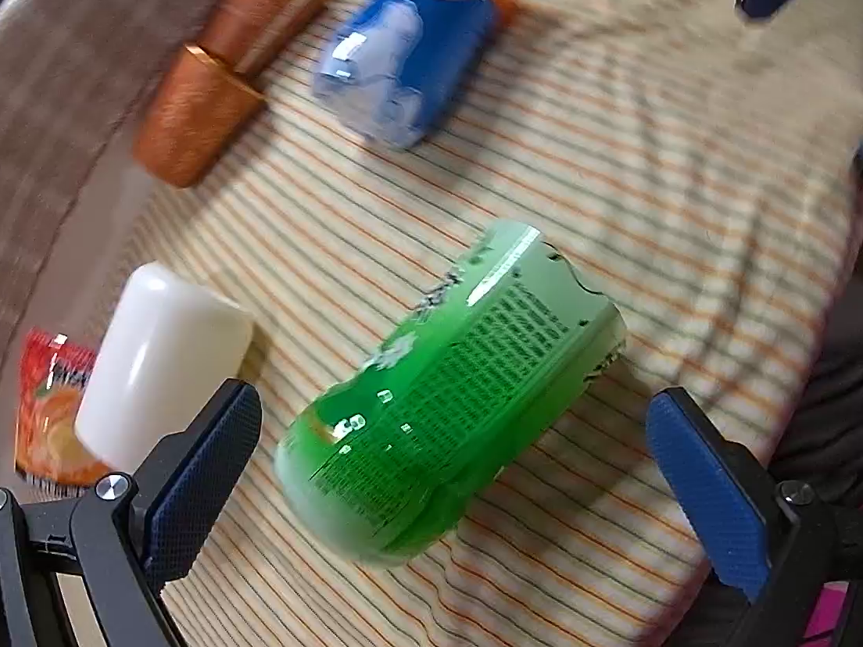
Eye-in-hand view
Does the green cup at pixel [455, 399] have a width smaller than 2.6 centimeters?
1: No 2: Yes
1
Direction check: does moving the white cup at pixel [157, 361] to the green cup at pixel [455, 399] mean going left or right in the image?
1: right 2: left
1
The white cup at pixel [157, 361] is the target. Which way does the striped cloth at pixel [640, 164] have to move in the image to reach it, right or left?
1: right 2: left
2
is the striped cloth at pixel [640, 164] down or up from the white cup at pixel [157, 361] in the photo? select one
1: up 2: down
1
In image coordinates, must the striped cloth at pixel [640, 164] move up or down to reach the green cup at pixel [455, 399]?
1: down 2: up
1
